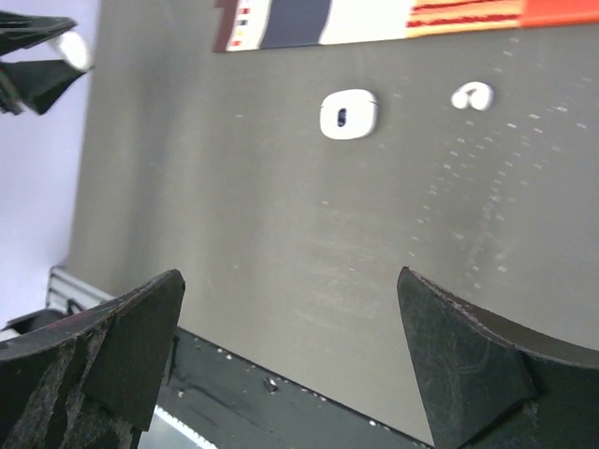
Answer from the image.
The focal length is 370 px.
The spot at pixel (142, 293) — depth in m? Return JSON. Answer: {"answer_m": 0.111}
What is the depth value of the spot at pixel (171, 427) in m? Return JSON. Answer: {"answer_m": 0.488}
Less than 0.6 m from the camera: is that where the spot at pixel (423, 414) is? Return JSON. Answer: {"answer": true}
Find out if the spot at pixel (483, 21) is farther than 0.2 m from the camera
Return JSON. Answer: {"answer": true}
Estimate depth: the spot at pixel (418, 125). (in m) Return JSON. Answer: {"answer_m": 0.326}
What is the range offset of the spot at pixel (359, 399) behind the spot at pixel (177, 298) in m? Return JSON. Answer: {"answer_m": 0.204}
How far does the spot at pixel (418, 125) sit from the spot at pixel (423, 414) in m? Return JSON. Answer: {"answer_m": 0.251}
